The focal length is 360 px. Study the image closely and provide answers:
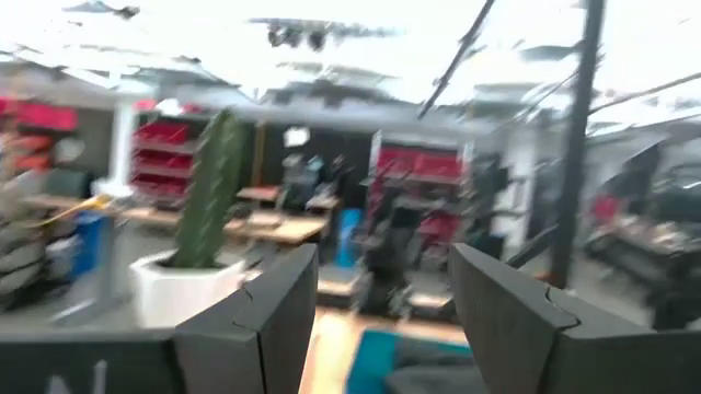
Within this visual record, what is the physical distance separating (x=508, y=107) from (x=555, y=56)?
0.730 metres

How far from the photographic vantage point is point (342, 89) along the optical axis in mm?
4737

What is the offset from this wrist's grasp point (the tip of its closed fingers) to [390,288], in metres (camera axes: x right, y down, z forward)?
(0.072, 0.176, 0.682)

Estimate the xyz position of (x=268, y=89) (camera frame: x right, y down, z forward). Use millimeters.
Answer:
(-1158, -1529, 4843)

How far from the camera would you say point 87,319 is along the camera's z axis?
7.748ft

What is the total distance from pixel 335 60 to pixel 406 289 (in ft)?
13.350

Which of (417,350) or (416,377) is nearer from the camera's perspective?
(416,377)

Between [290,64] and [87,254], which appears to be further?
[290,64]

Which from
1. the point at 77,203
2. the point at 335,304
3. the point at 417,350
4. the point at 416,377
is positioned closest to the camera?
the point at 416,377

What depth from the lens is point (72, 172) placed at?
2.443 metres

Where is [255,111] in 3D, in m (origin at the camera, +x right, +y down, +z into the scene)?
(-1.339, -1.231, 4.851)

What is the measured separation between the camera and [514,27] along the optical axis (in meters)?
3.731

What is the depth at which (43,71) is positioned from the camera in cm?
411.6

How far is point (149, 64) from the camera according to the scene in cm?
459.2

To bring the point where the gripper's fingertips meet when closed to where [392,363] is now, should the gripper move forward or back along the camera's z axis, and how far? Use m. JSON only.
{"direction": "forward", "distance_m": 0.376}

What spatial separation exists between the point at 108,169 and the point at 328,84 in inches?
118.92

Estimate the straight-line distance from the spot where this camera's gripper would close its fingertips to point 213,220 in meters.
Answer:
0.469

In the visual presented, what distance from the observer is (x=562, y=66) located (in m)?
4.072

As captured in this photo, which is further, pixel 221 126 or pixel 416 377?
pixel 221 126

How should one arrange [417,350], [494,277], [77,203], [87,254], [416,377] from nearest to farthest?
[494,277] → [416,377] → [417,350] → [77,203] → [87,254]

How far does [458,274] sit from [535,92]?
4902 mm

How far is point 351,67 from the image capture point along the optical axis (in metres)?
4.468

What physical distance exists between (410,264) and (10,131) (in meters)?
2.931

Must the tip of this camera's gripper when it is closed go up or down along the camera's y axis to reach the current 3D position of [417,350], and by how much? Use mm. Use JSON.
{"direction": "down", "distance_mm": 185}

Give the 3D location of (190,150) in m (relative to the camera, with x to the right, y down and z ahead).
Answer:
(-2.000, -0.617, 4.322)

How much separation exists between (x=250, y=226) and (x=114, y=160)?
3.278 meters

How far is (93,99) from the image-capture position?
4.385 meters
